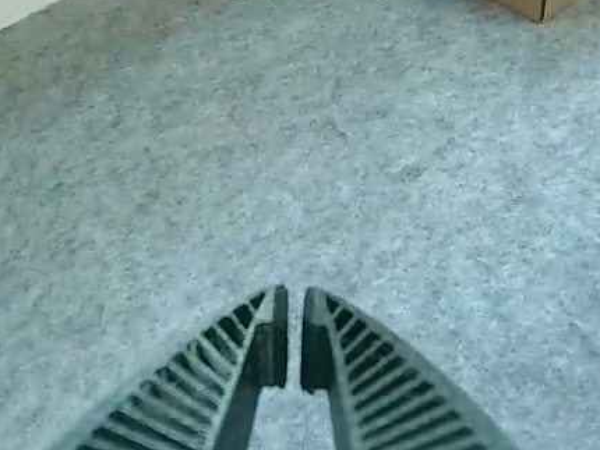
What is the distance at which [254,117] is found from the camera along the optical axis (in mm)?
298

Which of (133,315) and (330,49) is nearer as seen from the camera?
(133,315)

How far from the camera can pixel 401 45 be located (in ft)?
0.997

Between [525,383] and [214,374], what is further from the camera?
[525,383]

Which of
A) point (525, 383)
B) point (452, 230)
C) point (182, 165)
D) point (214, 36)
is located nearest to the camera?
point (525, 383)

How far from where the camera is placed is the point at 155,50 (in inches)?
13.67

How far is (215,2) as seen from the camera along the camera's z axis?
362 millimetres

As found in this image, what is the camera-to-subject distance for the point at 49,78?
0.353 metres

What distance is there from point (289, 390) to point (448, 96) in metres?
0.146

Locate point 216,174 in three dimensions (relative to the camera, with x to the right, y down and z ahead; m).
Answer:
(-0.037, -0.023, 0.282)

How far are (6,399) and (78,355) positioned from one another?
2.9 cm

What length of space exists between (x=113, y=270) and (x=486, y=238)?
0.150 meters

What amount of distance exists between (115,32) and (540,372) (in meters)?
0.294

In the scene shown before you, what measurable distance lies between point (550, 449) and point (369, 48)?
20.0 cm

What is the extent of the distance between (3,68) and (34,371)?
20.4 centimetres

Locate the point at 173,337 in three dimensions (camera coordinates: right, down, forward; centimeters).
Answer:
(-4.7, 4.2, 23.9)

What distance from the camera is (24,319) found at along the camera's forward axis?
260 mm

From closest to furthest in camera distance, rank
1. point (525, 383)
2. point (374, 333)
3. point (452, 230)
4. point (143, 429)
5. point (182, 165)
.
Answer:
point (143, 429) < point (374, 333) < point (525, 383) < point (452, 230) < point (182, 165)

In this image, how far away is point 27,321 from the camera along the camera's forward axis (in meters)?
0.260

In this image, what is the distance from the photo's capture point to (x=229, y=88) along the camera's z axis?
0.314 metres

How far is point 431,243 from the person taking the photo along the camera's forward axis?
237 millimetres

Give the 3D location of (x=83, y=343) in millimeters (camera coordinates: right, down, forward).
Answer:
(-82, 45, 247)

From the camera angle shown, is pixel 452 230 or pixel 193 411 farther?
pixel 452 230
